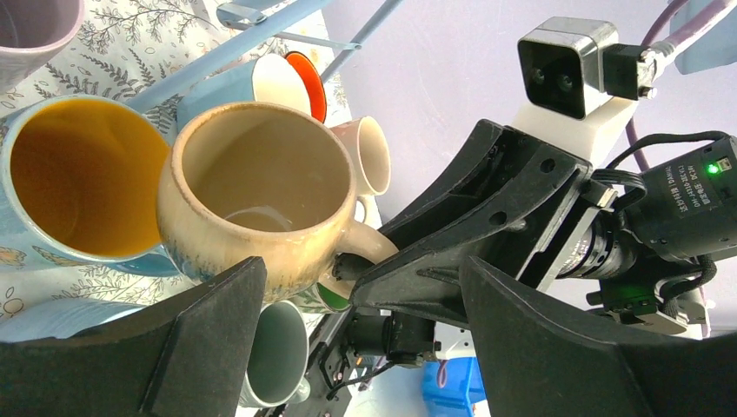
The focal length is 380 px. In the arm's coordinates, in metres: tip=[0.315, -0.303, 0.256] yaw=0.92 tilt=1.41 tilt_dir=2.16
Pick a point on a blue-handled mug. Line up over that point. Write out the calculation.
Blue-handled mug: at (82, 149)
Going straight down, the gripper lands at: (287, 267)
Gap right in the image ≈ -0.028 m
Gap up in the image ≈ 0.078 m
Image right, in the arm's axes = (cos(yaw), sin(yaw)) = (cos(0.92), sin(0.92)) = (0.606, 0.796)
Image up, in the arm's axes = (-sin(yaw), cos(yaw)) = (-0.796, 0.606)
Move = gap right × image right + gap up × image up = -0.028 × (0.606, 0.796) + 0.078 × (-0.796, 0.606) = (-0.079, 0.025) m
Goal = tip + move = (0.315, -0.303) + (-0.079, 0.025) = (0.236, -0.278) m
Length of the move = √((-0.079)² + 0.025²) = 0.083 m
Lined up to begin with (within 0.02 m)? 0.083 ≥ 0.02, so no
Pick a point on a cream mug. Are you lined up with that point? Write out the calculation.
Cream mug: at (256, 187)
Going straight down, the gripper lands at: (287, 267)
Gap right in the image ≈ 0.026 m (as if seen from straight overhead; perspective puts the point's pixel left of the landing spot)
Gap up in the image ≈ 0.057 m
Image right, in the arm's axes = (cos(yaw), sin(yaw)) = (cos(0.92), sin(0.92)) = (0.606, 0.796)
Image up, in the arm's axes = (-sin(yaw), cos(yaw)) = (-0.796, 0.606)
Move = gap right × image right + gap up × image up = 0.026 × (0.606, 0.796) + 0.057 × (-0.796, 0.606) = (-0.030, 0.055) m
Goal = tip + move = (0.315, -0.303) + (-0.030, 0.055) = (0.285, -0.248) m
Length of the move = √((-0.030)² + 0.055²) = 0.063 m
Lined up (within 0.02 m)? 0.063 ≥ 0.02, so no
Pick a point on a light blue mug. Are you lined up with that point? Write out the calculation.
Light blue mug: at (264, 80)
Going straight down, the gripper lands at: (287, 267)
Gap right in the image ≈ 0.070 m (as if seen from straight overhead; perspective puts the point's pixel left of the landing spot)
Gap up in the image ≈ 0.183 m
Image right, in the arm's axes = (cos(yaw), sin(yaw)) = (cos(0.92), sin(0.92)) = (0.606, 0.796)
Image up, in the arm's axes = (-sin(yaw), cos(yaw)) = (-0.796, 0.606)
Move = gap right × image right + gap up × image up = 0.070 × (0.606, 0.796) + 0.183 × (-0.796, 0.606) = (-0.103, 0.167) m
Goal = tip + move = (0.315, -0.303) + (-0.103, 0.167) = (0.212, -0.136) m
Length of the move = √((-0.103)² + 0.167²) = 0.196 m
Lined up (within 0.02 m)? 0.196 ≥ 0.02, so no
